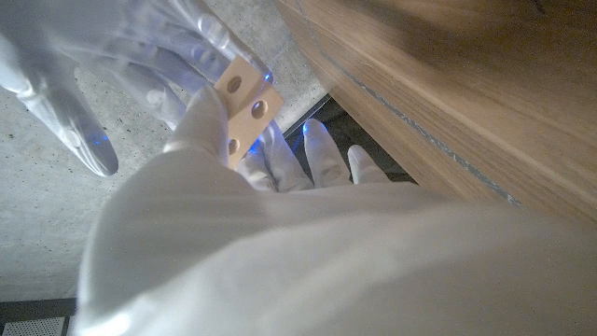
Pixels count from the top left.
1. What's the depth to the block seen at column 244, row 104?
11.1 cm.
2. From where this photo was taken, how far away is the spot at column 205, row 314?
4.1 cm.
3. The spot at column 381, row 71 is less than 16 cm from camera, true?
No.
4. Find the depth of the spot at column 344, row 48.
32.4 cm.
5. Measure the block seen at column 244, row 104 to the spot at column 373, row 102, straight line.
32.4 cm.
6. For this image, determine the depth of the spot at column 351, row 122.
66.4 cm.
